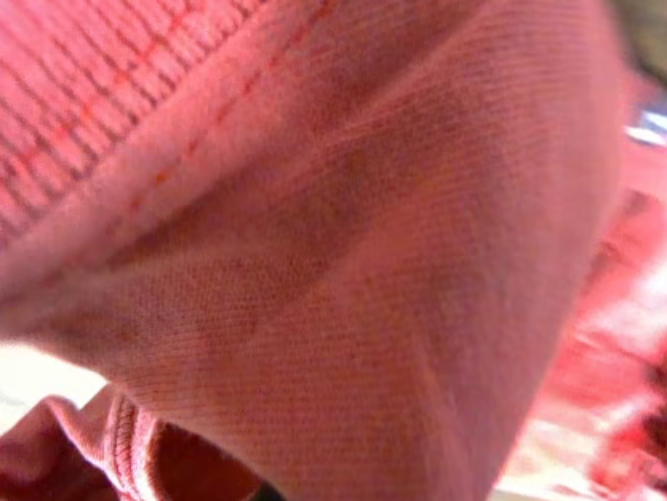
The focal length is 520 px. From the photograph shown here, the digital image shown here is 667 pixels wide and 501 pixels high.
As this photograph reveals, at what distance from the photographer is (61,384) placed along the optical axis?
0.241 metres

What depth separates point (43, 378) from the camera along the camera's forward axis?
0.241 meters

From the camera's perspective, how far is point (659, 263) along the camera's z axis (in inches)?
7.73

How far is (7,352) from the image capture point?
0.236 m

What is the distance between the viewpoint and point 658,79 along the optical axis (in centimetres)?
17.8

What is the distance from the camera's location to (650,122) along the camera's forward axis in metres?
0.183

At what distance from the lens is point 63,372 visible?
9.38 inches
